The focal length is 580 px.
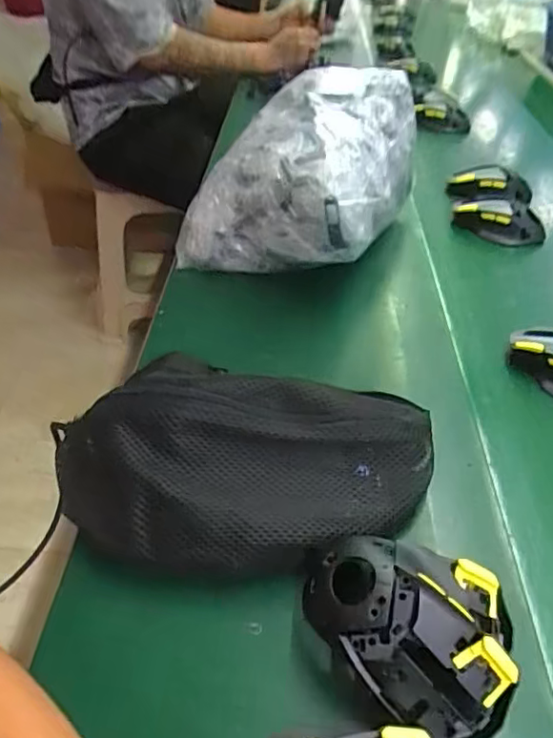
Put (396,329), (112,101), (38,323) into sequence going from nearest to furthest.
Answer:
(396,329)
(112,101)
(38,323)

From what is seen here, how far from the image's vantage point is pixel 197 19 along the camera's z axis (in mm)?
1429

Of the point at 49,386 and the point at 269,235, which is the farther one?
the point at 49,386

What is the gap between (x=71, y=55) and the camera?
45.15 inches

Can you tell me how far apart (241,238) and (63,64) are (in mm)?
812

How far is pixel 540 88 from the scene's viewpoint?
124.6 centimetres

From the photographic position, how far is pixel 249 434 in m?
0.40

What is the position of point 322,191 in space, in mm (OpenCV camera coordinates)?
(42, -161, 528)

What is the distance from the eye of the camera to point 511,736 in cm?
30.8

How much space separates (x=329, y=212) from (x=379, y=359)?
0.475 feet

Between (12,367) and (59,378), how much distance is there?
0.405 ft

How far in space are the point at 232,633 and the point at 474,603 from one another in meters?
0.15

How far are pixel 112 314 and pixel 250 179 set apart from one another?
3.746 ft

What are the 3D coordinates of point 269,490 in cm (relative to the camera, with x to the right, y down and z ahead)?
(-0.5, 8.0, 38.4)

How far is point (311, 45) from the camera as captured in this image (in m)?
1.18

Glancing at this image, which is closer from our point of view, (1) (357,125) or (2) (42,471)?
(1) (357,125)

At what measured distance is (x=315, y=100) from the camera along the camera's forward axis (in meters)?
0.61

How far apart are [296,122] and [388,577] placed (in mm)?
445

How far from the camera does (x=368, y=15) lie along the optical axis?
146.2 centimetres

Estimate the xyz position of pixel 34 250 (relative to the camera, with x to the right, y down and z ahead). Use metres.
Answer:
(-0.777, -0.382, 1.872)

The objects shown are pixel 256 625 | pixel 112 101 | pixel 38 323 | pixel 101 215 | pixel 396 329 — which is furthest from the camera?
pixel 38 323

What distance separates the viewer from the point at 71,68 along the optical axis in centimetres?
115.2

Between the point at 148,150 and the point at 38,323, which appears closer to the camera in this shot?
the point at 148,150
